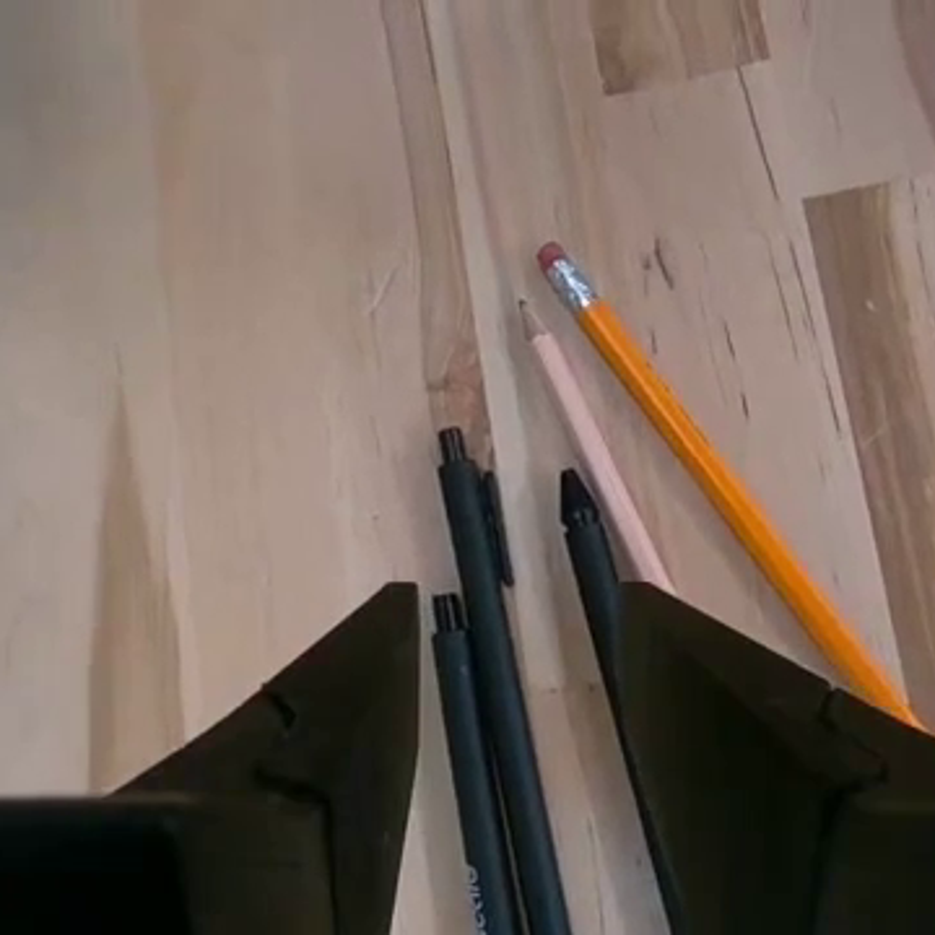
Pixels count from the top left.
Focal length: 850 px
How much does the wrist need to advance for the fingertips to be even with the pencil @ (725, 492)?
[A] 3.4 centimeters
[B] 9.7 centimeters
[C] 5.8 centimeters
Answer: B
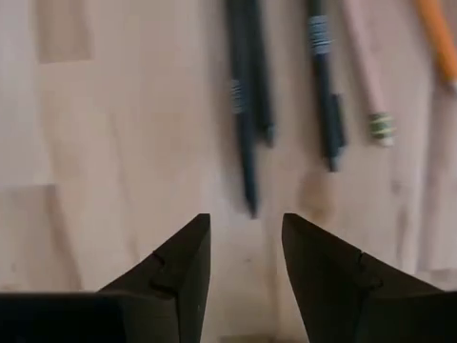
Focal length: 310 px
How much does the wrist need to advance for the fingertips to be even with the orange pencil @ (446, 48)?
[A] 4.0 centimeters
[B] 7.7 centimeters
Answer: B
